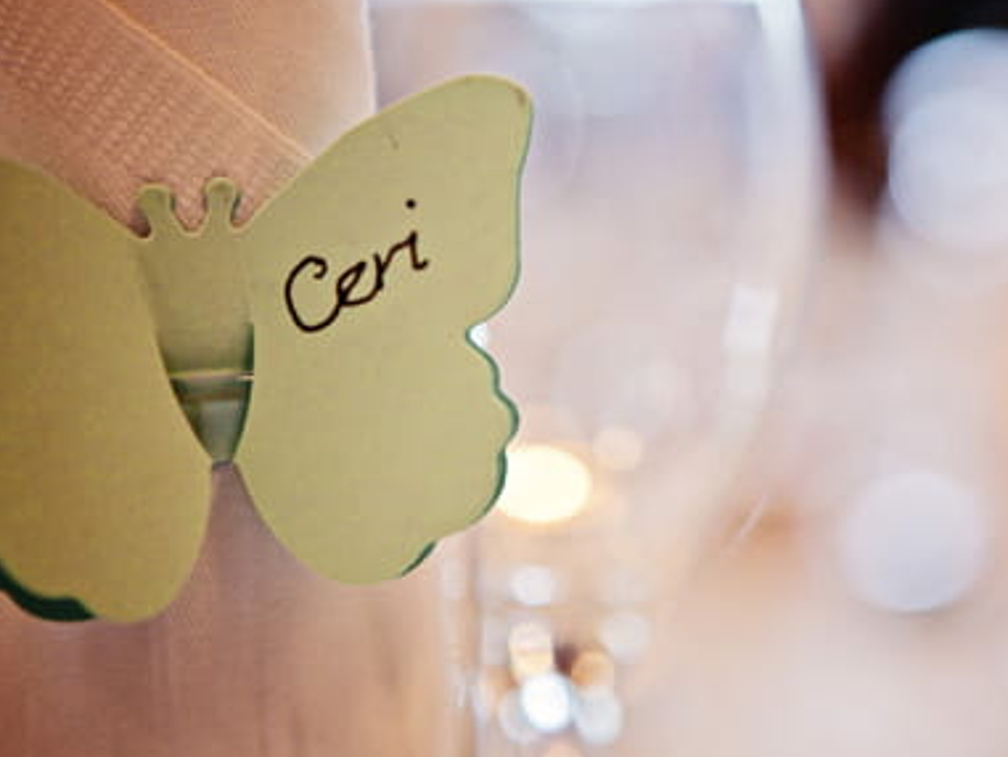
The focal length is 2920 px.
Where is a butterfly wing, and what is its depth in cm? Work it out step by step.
Position in the image: (384, 332)
Edge pixels: (337, 575), (437, 88)
Size in the image = √((437 - 337)² + (575 - 88)²) = 497 px
Physical size ≈ 6.2 cm
Distance = focal length × physical size / size in the image = 2920 × 6.2 / 497 = 36.4 cm
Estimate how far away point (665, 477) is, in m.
0.496
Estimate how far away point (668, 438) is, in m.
0.494
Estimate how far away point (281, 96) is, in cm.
37.0
